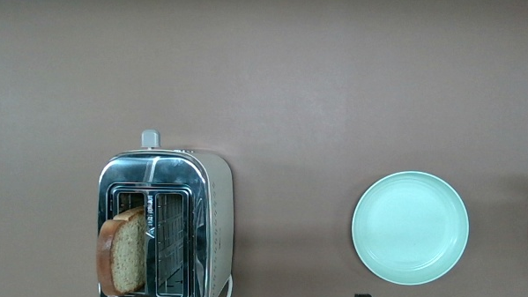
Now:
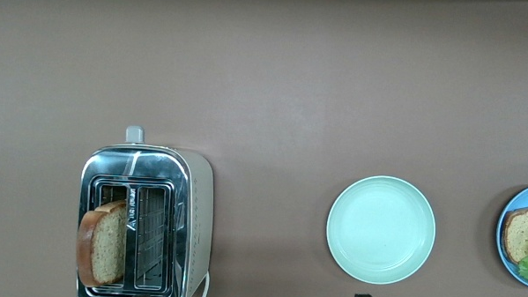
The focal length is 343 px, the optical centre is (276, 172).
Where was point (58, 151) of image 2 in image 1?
[77, 156]
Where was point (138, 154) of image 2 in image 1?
[155, 159]
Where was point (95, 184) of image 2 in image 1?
[112, 192]
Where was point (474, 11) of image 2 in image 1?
out of view
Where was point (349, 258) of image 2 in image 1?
[376, 258]
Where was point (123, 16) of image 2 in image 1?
[135, 16]
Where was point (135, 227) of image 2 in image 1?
[154, 235]
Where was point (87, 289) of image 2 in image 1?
out of view
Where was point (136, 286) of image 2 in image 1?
[158, 295]
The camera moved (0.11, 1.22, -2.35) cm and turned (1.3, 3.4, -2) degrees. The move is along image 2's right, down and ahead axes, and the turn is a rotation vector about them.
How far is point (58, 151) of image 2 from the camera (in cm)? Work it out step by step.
In image 1: (77, 156)
Lens distortion: small
With the camera's turn undone = (77, 156) rotated by (-1.3, -3.4, 2) degrees = (50, 156)
Shift in x = 50 - 58 = -8 px, too small to triangulate
Depth by eye ≈ 64.1 cm
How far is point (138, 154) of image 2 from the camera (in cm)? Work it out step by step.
In image 1: (155, 159)
Lens distortion: small
With the camera's turn undone = (155, 159) rotated by (-1.3, -3.4, 2) degrees = (132, 162)
Shift in y = 162 - 154 = 8 px, too small to triangulate
Depth by eye ≈ 45.9 cm
